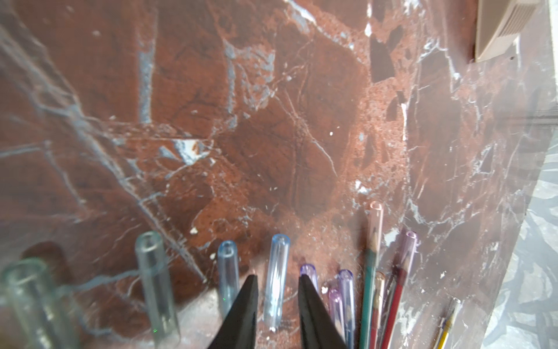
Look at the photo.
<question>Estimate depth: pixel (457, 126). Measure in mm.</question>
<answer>199 millimeters</answer>
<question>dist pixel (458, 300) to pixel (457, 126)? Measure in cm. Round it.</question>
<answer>26 centimeters</answer>
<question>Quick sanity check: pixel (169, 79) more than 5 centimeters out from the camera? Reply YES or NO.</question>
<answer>YES</answer>
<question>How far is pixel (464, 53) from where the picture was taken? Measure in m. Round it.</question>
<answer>0.18 meters</answer>
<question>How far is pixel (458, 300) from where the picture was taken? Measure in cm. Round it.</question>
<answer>29 centimeters</answer>
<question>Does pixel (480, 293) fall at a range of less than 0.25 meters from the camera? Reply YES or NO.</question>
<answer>NO</answer>
